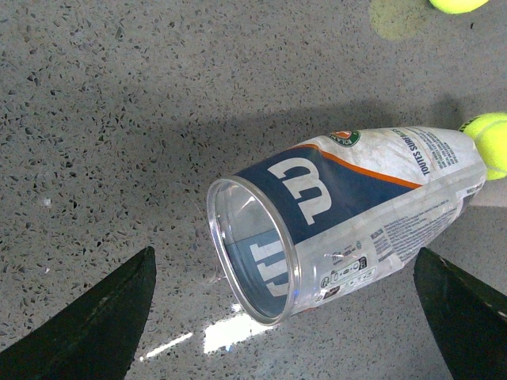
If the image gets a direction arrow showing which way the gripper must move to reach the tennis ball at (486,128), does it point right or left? Right
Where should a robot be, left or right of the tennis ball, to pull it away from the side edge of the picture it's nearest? Left
